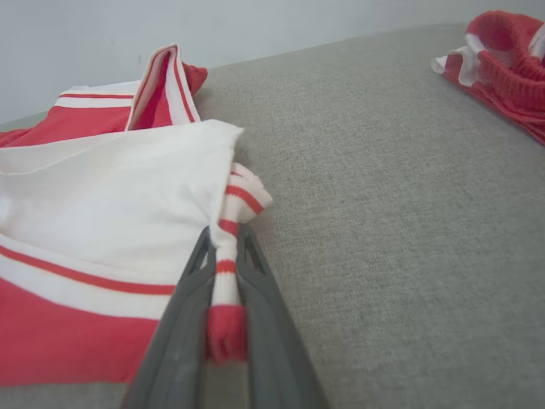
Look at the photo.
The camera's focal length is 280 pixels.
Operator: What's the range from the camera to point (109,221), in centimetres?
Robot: approx. 13.2 cm
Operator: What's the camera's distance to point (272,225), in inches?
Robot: approx. 5.4 in
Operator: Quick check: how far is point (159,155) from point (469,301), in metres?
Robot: approx. 0.154 m
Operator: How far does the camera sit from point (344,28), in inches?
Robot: approx. 20.1 in
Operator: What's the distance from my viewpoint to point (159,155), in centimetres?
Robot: approx. 14.9 cm
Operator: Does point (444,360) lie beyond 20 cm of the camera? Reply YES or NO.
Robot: NO
